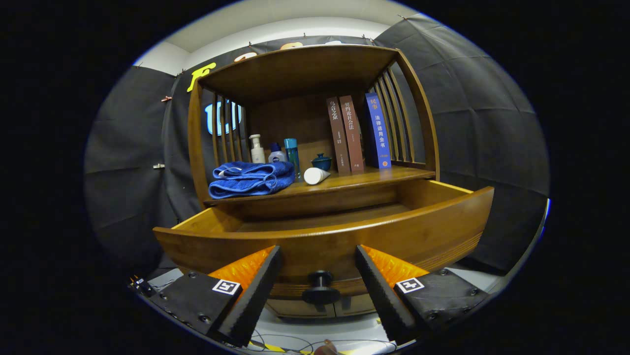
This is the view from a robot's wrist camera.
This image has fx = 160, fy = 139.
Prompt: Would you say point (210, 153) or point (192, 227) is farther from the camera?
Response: point (210, 153)

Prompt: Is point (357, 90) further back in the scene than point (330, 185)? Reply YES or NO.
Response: YES

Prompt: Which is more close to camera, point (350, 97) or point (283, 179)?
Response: point (283, 179)

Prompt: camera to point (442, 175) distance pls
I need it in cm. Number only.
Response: 69.6

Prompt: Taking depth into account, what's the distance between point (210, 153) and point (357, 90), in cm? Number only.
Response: 99.1

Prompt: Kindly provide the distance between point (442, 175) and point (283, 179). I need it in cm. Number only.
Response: 83.9

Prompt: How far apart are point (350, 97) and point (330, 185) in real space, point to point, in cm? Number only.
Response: 32.5

